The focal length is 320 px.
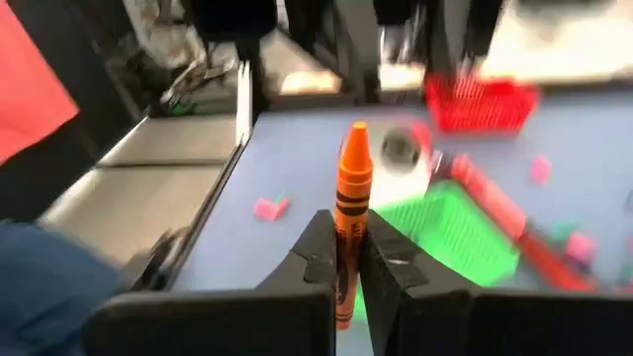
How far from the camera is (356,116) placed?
0.64 meters

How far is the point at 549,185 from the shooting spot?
0.43m

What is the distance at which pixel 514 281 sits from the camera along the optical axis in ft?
1.08

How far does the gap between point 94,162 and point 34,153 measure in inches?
15.78

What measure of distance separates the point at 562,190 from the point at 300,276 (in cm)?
48.1

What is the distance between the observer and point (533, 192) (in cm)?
42.2

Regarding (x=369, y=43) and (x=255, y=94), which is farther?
(x=255, y=94)

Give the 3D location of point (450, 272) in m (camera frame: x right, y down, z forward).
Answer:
(0.028, 0.019, 0.066)

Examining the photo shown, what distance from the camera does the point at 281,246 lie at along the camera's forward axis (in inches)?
15.85

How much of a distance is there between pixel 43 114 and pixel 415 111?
1.87 m

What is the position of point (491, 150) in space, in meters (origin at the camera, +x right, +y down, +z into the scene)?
(0.274, -0.045, 0.500)

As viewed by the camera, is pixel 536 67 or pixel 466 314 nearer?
pixel 466 314

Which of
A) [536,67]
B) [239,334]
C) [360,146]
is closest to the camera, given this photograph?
[239,334]

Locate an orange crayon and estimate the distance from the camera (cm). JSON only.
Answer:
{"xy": [352, 188], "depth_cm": 7.9}

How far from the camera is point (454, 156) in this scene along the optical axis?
500mm

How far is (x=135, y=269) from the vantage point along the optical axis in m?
0.33

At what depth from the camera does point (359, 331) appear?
30.9cm

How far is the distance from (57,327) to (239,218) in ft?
1.25
